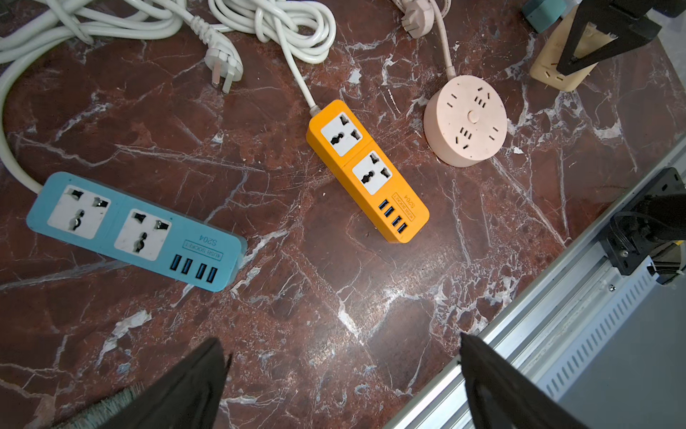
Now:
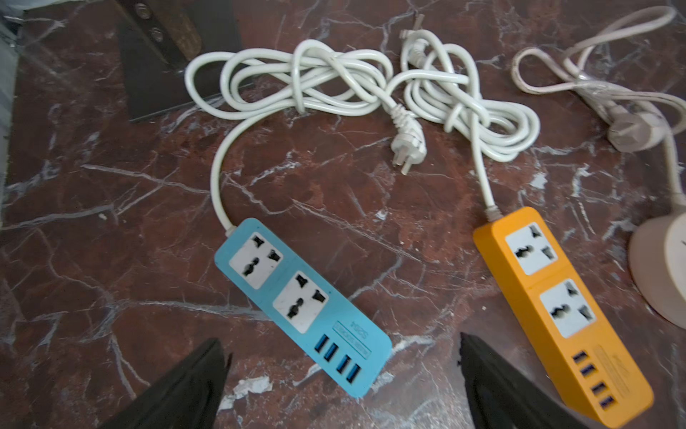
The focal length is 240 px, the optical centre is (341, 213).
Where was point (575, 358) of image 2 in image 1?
[380, 207]
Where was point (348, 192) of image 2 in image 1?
[177, 124]
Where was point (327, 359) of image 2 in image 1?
[185, 273]
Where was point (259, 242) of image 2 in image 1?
[79, 194]
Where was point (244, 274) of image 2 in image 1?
[72, 228]
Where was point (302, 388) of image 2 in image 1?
[181, 306]
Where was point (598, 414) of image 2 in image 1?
[397, 237]
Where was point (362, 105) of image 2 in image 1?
[165, 24]
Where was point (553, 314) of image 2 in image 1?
[363, 180]
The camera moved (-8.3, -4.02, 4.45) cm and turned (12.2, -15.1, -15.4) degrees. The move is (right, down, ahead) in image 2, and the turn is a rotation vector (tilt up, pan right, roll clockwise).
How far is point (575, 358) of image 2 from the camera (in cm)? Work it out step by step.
Same point in image 1: (380, 207)
Lens distortion: small, but non-square pixels can throw off triangulation
Estimated depth: about 18.6 cm
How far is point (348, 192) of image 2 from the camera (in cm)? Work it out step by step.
Same point in image 1: (177, 124)
Lens distortion: small
With the camera's turn undone = (177, 124) rotated by (-12.2, 15.1, 15.4) degrees = (281, 160)
Parallax in x = 281 - 348 = -67 px
Pixels from centre = 281 - 341 = -60 px
Depth = (focal length * move right - pixels from centre * move ahead) / parallax = (240 * (-8.3) - (-60) * 4.45) / (-67) = (-1992 - (-267)) / (-67) = -1725 / (-67) = 25.7 cm
